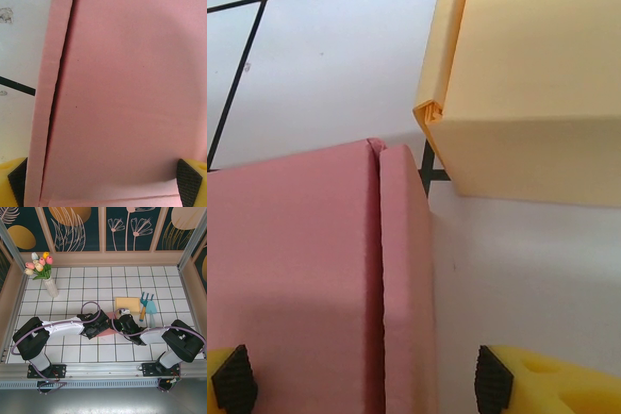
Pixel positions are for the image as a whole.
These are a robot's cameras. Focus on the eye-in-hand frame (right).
**Along the gripper's pointing direction, how far is the fingertip plane from the yellow cardboard box at <567, 62>?**
2.6 centimetres

**Relative to my fingertips, how far to the side is the yellow cardboard box at <567, 62>?**
4.3 centimetres to the right

**State the up/down offset of the yellow cardboard box at <567, 62> from the gripper's pointing line in the gripper's own frame.**
6.2 centimetres up

